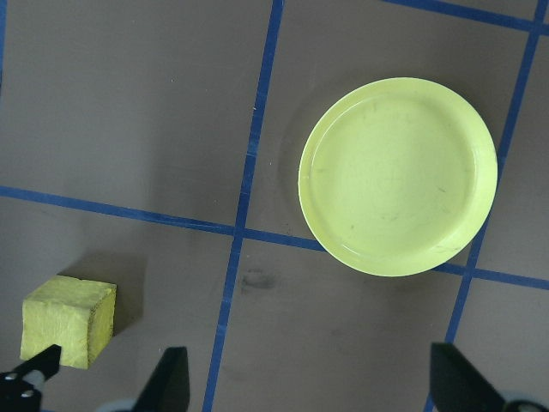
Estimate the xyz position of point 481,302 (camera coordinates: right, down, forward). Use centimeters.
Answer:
(21.2, 10.1, 41.1)

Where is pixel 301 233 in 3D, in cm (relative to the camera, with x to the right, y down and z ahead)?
(2.3, 2.8, 39.4)

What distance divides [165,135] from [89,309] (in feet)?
0.56

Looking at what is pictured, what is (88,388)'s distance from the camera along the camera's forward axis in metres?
0.42

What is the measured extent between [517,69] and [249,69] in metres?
0.25

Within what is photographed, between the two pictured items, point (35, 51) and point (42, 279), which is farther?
point (42, 279)

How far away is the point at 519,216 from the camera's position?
39.4 cm

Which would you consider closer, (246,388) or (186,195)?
(186,195)

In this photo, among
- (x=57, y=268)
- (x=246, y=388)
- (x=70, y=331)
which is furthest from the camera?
(x=246, y=388)

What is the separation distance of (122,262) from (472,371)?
34.9 cm

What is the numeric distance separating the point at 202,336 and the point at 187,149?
194 mm

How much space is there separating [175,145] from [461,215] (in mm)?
283

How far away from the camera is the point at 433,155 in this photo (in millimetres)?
378

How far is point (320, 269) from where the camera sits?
0.40m

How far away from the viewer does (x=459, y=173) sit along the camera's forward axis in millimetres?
380

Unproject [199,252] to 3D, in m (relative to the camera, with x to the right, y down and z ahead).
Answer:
(-0.078, 0.047, 0.396)

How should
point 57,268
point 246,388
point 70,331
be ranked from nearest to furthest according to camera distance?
1. point 70,331
2. point 57,268
3. point 246,388

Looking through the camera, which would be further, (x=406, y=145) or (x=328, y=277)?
(x=328, y=277)

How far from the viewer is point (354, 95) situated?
35.8 centimetres

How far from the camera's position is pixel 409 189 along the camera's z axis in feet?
1.26

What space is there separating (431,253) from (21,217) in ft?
1.32

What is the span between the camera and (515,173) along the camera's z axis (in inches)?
15.17

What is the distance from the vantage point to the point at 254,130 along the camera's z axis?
374 mm
